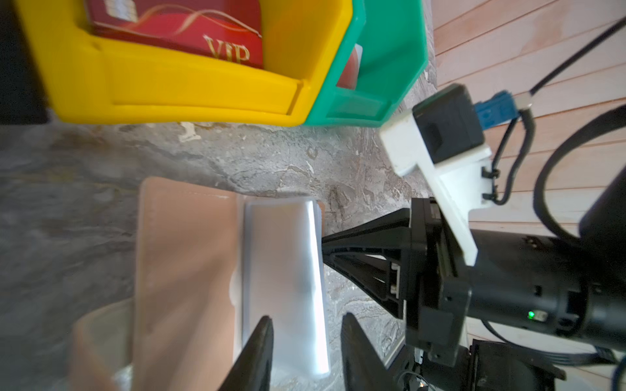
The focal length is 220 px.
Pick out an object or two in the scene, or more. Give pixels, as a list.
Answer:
- tan cover (183, 270)
- pale sleeve page (281, 270)

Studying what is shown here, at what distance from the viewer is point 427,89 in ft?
1.44

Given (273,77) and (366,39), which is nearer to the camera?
(273,77)

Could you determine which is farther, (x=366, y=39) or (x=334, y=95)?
(x=366, y=39)

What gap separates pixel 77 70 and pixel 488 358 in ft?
1.40

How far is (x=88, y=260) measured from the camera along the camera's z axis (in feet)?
0.33

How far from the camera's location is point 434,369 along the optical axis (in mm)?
310

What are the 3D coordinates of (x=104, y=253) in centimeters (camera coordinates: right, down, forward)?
(-9.8, 2.4, 10.5)

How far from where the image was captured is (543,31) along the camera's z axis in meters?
0.40

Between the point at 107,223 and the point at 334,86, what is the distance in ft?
0.48

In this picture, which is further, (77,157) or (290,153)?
(290,153)

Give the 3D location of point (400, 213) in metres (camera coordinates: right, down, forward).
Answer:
(0.075, 0.010, 0.176)

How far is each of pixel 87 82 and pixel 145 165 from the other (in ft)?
0.17

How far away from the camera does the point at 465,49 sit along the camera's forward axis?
18.90 inches

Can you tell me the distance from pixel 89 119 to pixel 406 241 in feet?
0.55

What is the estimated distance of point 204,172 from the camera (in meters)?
0.14

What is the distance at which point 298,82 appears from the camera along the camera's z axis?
0.437 feet

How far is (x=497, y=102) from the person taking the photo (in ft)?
0.36
